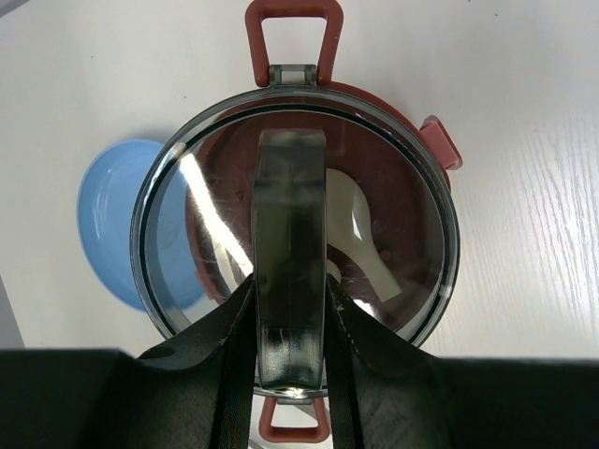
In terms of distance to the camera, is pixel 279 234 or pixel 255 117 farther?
pixel 255 117

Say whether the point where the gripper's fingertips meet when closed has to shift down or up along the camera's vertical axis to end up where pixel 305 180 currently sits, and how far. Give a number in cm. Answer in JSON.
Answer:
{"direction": "up", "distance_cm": 3.4}

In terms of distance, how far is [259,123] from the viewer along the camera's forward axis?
15.5 cm

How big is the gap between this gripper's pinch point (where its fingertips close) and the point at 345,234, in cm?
4.5

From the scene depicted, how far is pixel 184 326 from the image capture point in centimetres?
17.0

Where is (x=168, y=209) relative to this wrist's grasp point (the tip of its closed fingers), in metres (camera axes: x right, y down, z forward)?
(-0.055, -0.028, 0.015)

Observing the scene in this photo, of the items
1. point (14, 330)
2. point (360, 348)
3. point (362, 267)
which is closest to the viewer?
point (360, 348)

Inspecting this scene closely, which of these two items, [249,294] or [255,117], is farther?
[255,117]

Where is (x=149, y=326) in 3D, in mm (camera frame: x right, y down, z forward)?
(-192, 127, 466)

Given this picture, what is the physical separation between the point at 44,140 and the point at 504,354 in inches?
22.73

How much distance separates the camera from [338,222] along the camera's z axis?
0.179 metres

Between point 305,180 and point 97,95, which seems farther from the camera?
point 97,95

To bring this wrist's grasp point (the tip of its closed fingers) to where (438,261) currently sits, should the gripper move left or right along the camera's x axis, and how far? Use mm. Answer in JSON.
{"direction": "right", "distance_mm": 69}

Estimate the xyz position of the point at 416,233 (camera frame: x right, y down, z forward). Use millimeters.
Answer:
(56, 3, 173)

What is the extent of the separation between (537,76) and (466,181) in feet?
0.308

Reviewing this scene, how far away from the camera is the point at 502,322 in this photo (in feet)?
1.064

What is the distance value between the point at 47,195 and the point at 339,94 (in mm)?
483

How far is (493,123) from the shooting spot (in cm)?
29.8

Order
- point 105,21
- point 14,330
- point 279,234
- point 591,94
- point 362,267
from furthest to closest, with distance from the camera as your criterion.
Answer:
1. point 14,330
2. point 105,21
3. point 591,94
4. point 362,267
5. point 279,234

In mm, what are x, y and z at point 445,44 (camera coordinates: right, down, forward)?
(121, -151, 299)

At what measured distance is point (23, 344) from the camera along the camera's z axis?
559mm

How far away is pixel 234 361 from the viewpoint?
0.073m

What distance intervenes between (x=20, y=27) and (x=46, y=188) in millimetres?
196

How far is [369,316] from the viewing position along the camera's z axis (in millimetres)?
98

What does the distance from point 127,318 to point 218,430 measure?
469 millimetres

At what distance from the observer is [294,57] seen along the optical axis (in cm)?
34.1

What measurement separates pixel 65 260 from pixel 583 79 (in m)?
0.596
